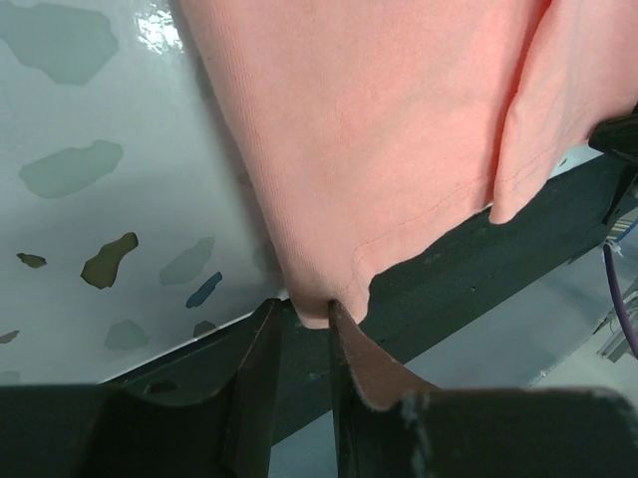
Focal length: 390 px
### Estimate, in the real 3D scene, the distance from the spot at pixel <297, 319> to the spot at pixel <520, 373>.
about 50.6 centimetres

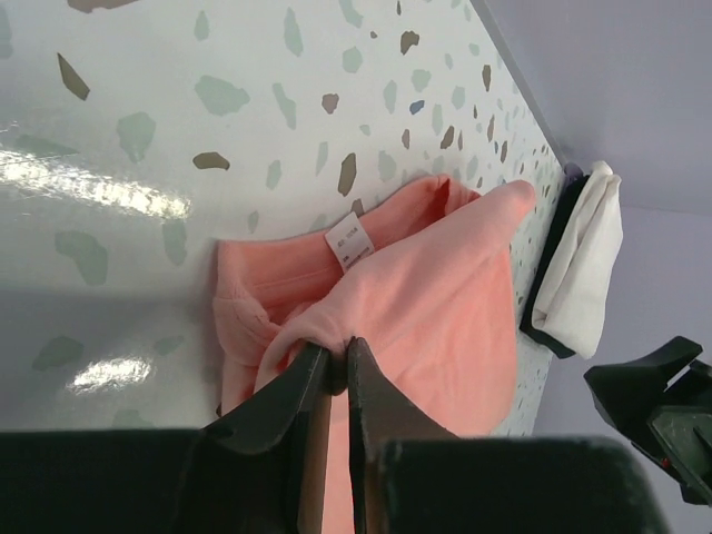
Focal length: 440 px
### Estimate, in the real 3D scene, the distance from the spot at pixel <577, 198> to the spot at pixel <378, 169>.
about 42.9 centimetres

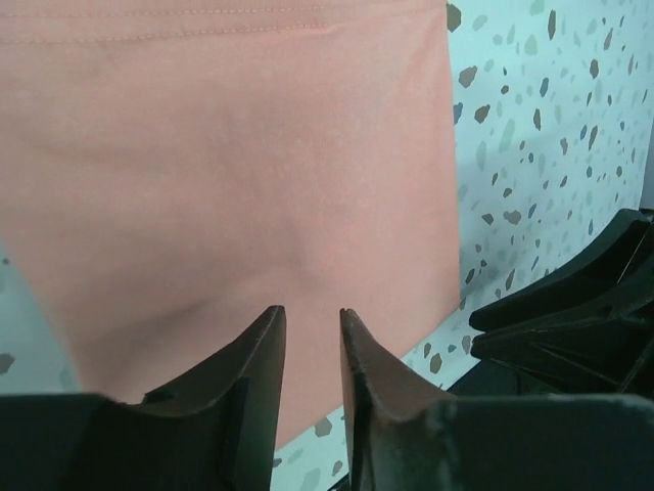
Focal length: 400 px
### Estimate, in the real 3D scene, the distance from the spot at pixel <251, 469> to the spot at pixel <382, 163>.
about 16.0 centimetres

